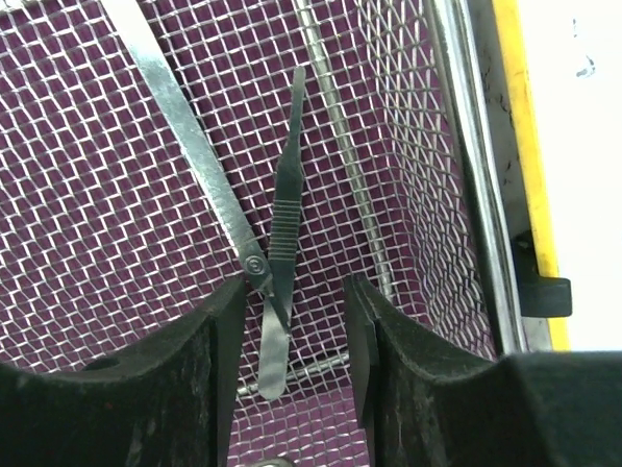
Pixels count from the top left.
Of the point at (213, 128) and the point at (526, 48), the camera is closer to the point at (526, 48).
The z-distance from the camera to the point at (252, 50) is 12.8 centimeters.
Between the point at (456, 245) and the point at (13, 309), the one that lies farther from the camera is the point at (13, 309).
Seen from the camera, the point at (131, 10) lies at a depth of 12.1 centimeters.
